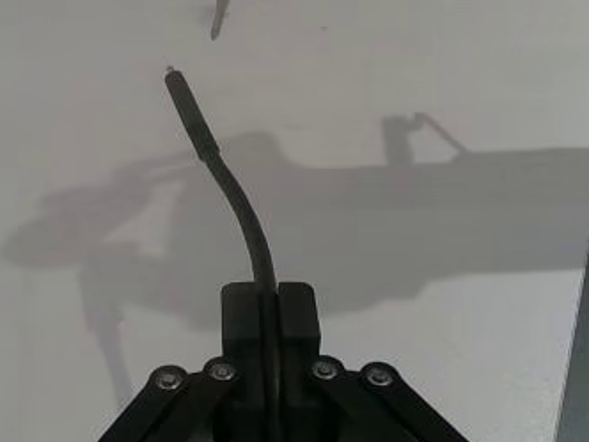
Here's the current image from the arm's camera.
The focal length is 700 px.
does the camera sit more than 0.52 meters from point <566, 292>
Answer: No.
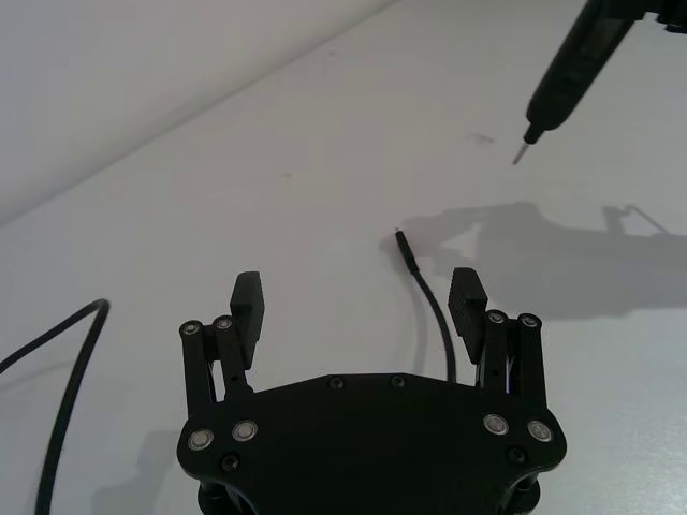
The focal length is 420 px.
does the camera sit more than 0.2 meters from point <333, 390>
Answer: No.
